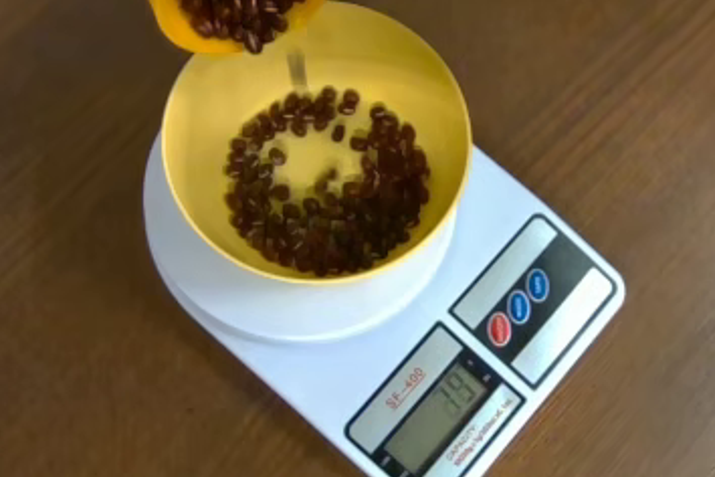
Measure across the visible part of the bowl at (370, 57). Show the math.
Real size ≈ 12.0 cm
Edges: (180, 207), (461, 94)
Apparent size = √((461 - 180)² + (207 - 94)²) = 303 px
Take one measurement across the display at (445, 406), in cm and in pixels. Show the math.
Real size ≈ 5.2 cm
Edges: (398, 462), (472, 376)
Apparent size = √((472 - 398)² + (462 - 376)²) = 113 px
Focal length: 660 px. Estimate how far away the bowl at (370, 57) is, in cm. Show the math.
Depth = focal length × real size / apparent size = 660 × 12.0 / 303 = 26.1 cm
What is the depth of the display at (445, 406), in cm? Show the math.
Depth = focal length × real size / apparent size = 660 × 5.2 / 113 = 30.4 cm
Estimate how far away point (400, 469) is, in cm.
29.7
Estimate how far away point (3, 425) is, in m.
0.31
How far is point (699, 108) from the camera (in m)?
0.37
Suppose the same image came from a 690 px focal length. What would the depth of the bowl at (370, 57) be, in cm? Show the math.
Depth = focal length × real size / apparent size = 690 × 12.0 / 303 = 27.3 cm
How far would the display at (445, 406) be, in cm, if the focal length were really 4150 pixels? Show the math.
Depth = focal length × real size / apparent size = 4150 × 5.2 / 113 = 191.0 cm
